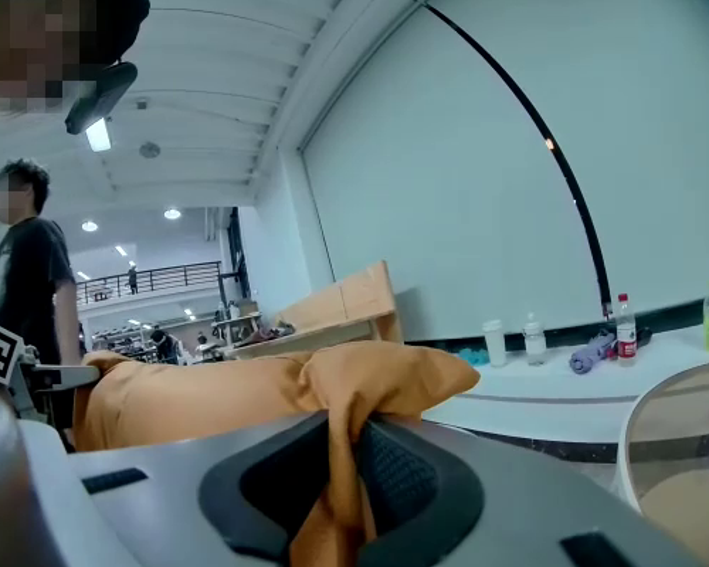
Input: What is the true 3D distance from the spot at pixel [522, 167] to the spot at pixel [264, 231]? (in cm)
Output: Roughly 265 centimetres.
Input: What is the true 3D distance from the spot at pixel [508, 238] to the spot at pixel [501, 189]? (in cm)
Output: Roughly 22 centimetres.
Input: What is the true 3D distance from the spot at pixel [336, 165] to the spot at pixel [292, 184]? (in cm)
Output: Roughly 53 centimetres.
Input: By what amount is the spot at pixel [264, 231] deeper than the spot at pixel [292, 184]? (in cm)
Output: Roughly 63 centimetres.
